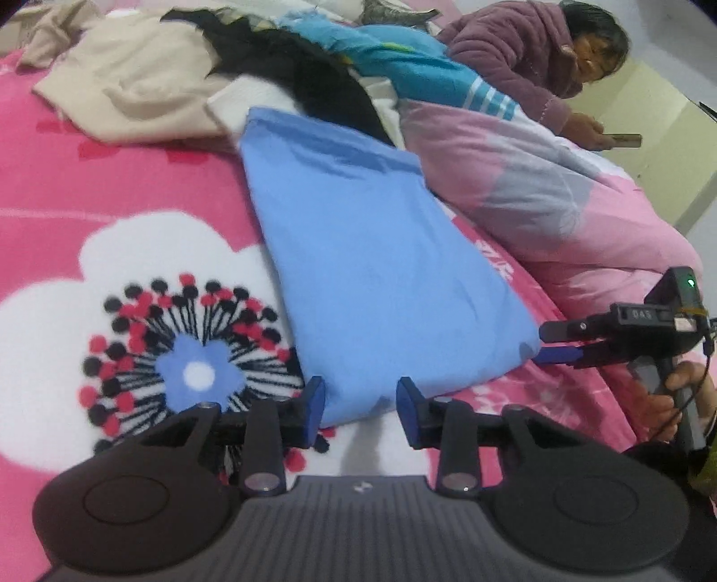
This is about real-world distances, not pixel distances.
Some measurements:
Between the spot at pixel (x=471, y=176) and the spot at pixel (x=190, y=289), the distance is 15.6 inches.
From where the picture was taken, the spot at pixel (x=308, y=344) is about 6.6 inches away.
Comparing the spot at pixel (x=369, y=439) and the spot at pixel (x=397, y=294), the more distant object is the spot at pixel (x=397, y=294).
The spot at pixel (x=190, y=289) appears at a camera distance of 6.5 inches.
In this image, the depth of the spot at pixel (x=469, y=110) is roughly 15.9 inches.
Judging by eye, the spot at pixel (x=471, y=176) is 16.8 inches from the camera.
